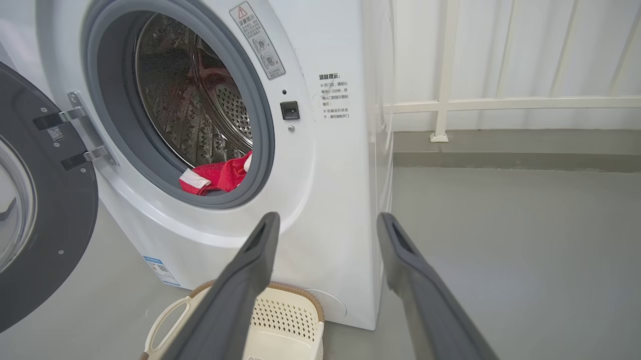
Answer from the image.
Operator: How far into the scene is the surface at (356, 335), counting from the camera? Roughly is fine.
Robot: 534 mm
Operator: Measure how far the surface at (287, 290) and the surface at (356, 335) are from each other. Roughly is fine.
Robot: 193 mm
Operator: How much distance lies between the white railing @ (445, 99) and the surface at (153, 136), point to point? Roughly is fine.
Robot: 1106 mm
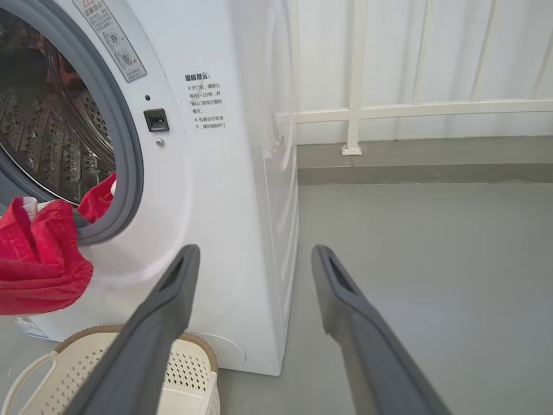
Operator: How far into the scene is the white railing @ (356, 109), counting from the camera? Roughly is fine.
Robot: 1170 mm
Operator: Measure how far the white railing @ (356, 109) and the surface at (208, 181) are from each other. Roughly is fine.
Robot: 1016 mm
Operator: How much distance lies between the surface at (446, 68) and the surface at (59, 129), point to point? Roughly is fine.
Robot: 1264 mm
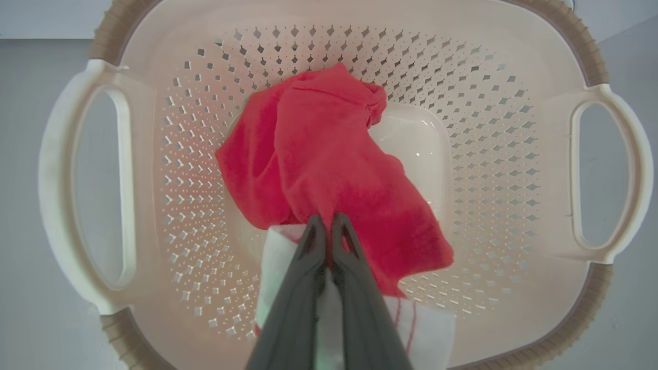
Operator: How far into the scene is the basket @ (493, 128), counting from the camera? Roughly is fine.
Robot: 187 mm
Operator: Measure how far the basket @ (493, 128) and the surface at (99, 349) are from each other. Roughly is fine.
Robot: 411 mm
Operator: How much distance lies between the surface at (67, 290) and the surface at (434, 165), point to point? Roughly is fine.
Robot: 372 mm
